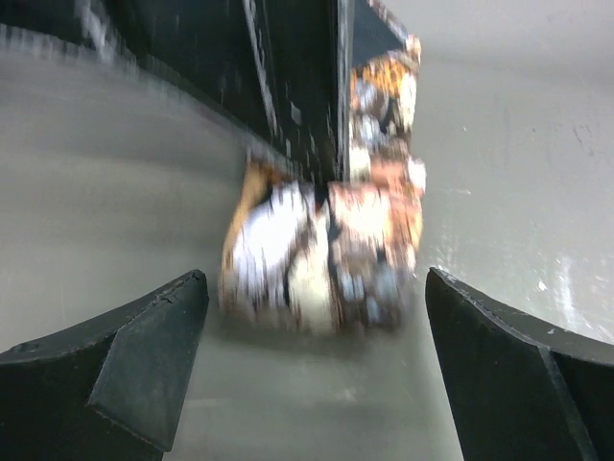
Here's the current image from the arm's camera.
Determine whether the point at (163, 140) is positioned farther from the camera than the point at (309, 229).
yes
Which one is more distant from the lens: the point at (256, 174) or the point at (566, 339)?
the point at (256, 174)
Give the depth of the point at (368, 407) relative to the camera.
14.3cm
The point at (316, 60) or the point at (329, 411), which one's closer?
the point at (316, 60)
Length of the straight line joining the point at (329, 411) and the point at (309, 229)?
7.0cm
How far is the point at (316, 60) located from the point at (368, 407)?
12.4cm
